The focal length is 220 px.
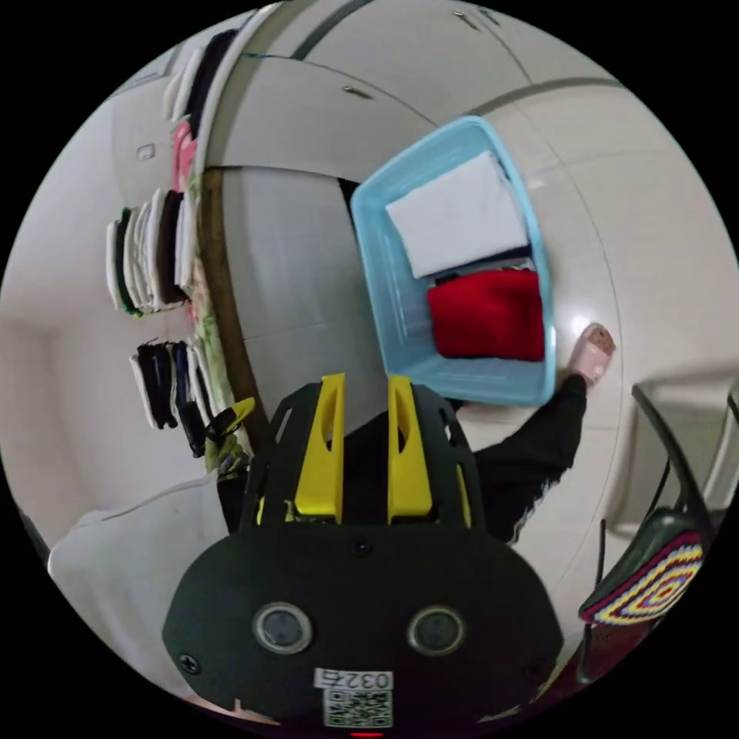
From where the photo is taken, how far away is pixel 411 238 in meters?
0.484

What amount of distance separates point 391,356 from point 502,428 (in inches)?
18.89

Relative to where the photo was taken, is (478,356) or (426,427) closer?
(426,427)

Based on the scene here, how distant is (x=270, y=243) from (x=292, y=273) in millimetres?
105

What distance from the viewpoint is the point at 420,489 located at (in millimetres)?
63

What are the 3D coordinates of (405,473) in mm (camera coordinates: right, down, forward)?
(13, 33, 68)

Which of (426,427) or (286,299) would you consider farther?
(286,299)

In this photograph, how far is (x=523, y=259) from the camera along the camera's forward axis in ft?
1.185

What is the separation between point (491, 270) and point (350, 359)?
453 mm

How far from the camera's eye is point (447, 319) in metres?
0.564

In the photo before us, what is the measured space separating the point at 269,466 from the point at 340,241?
2.310ft

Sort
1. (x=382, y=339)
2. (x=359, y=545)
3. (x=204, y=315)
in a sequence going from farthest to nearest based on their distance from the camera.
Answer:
(x=382, y=339)
(x=204, y=315)
(x=359, y=545)

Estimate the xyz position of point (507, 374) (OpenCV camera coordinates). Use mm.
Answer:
(295, -3, 398)

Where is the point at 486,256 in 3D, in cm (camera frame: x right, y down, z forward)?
(26.2, -25.7, 38.8)

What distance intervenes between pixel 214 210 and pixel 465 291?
67.4 cm

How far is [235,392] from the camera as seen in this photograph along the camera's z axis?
0.434 metres

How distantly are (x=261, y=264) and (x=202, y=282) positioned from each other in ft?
0.512

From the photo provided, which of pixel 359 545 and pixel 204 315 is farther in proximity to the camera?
pixel 204 315

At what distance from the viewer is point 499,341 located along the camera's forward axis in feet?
1.549

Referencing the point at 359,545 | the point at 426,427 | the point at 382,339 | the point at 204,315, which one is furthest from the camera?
the point at 382,339

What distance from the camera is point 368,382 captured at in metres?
0.702

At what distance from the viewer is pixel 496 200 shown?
30.1 centimetres

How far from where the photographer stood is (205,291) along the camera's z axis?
380 mm
